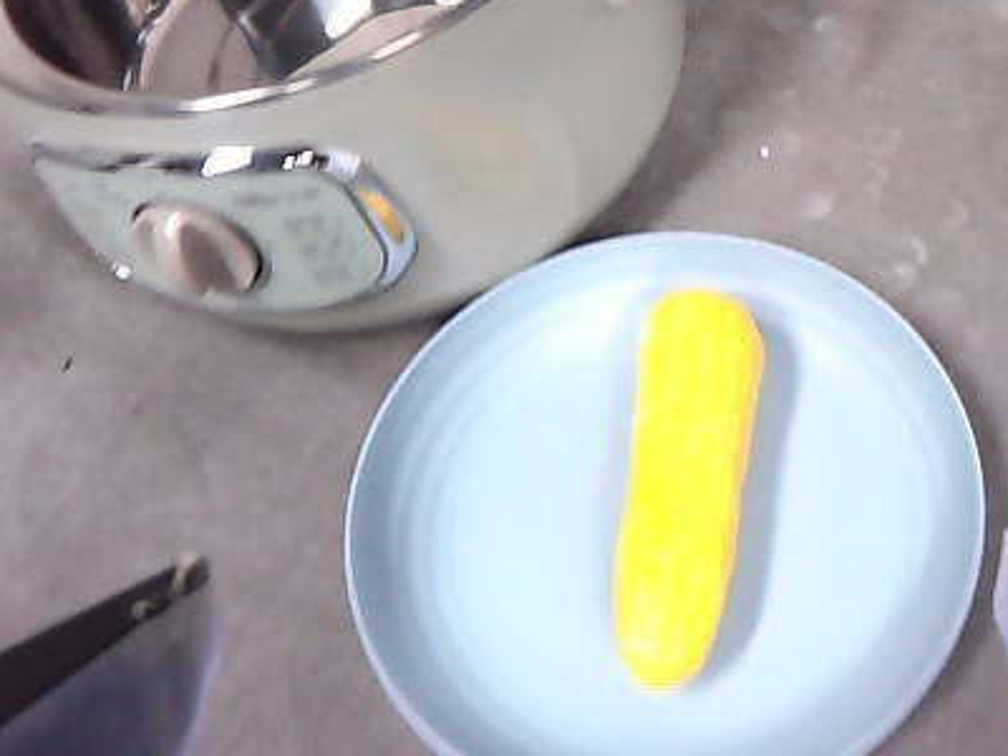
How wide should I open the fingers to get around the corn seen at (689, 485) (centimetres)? 4 centimetres
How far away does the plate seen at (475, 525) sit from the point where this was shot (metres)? 0.38 metres
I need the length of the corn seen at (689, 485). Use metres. 0.13 metres
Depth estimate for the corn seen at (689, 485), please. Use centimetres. 34 centimetres
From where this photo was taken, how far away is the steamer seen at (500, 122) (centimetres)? 35 centimetres
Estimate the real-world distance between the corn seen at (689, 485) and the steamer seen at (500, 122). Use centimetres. 13 centimetres
